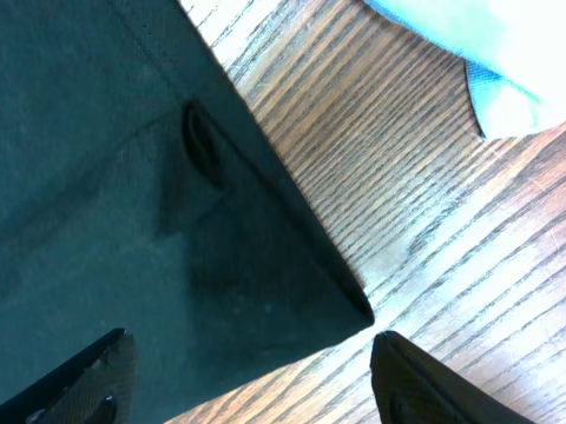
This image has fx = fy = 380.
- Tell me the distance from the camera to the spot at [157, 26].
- 12.3 centimetres
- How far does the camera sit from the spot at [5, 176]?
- 14.2 centimetres
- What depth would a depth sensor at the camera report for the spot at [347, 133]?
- 13.7 centimetres
